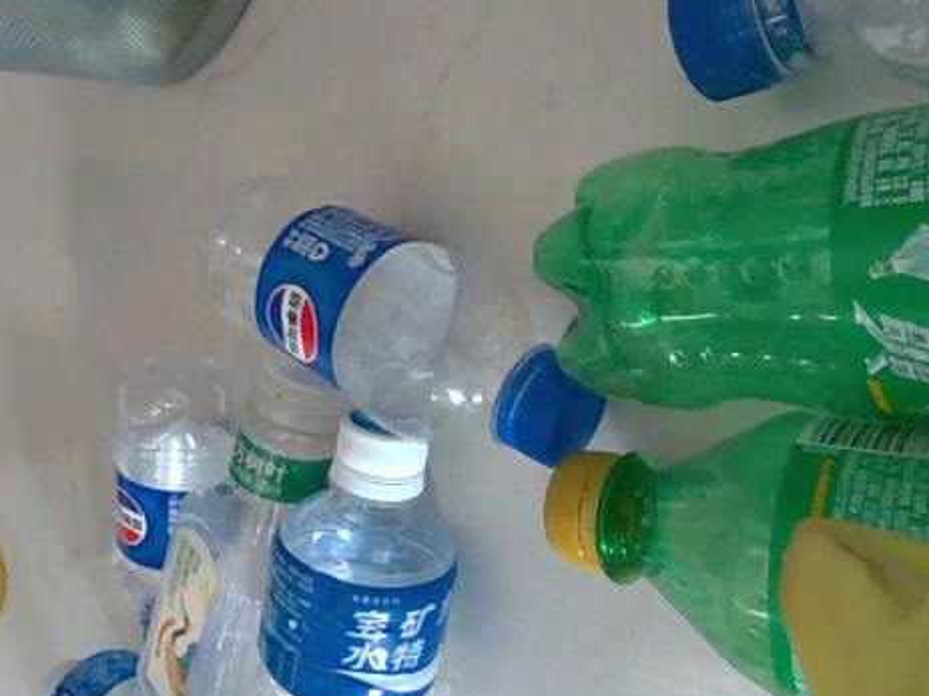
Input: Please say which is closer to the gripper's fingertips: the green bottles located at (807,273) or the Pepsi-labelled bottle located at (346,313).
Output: The green bottles.
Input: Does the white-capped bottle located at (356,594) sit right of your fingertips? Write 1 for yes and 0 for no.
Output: 0
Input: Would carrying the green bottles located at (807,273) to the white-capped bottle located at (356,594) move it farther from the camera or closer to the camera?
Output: Farther.
